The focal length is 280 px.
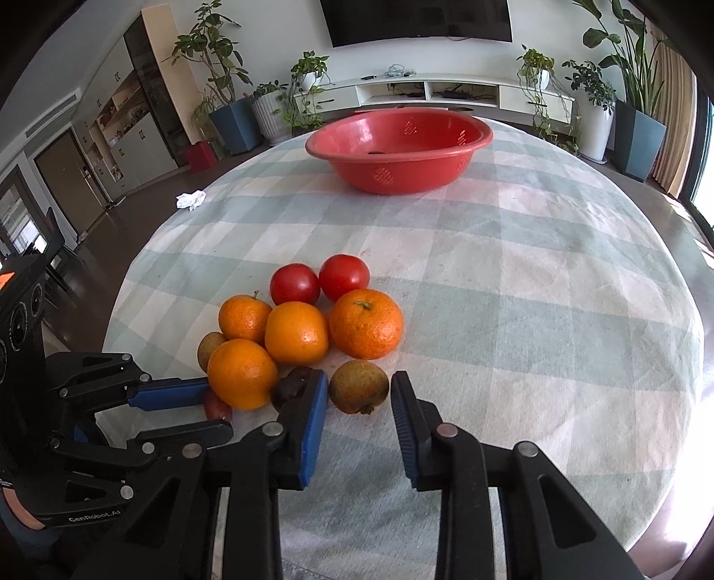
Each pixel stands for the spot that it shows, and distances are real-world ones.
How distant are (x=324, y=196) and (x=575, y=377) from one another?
0.274 m

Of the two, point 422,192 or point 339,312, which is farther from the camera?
point 422,192

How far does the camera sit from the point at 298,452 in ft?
0.236

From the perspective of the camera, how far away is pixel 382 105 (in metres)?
1.652

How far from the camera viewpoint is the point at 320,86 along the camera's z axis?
62.11 inches

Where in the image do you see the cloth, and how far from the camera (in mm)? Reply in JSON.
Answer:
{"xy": [534, 291], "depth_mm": 155}

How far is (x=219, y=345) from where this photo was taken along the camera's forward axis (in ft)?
0.447

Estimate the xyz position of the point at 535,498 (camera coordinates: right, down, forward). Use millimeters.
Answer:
(45, 47, 45)

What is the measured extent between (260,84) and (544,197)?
8.048ft

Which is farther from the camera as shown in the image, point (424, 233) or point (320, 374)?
point (424, 233)

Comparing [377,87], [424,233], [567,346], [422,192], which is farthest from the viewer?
[377,87]

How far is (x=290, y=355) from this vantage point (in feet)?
0.454

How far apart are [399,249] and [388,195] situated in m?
0.083

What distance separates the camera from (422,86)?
147.5 cm

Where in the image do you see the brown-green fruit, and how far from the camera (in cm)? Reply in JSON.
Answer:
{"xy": [358, 387], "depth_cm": 12.0}

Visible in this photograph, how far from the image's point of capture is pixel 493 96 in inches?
52.25

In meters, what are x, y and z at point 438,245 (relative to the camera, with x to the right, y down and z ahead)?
(0.061, -0.049, 0.195)

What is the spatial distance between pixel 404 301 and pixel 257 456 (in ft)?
0.423

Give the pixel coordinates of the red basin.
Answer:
(473, 139)

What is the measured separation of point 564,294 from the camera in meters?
0.147

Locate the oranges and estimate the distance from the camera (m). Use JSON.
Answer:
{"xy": [296, 331], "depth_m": 0.137}
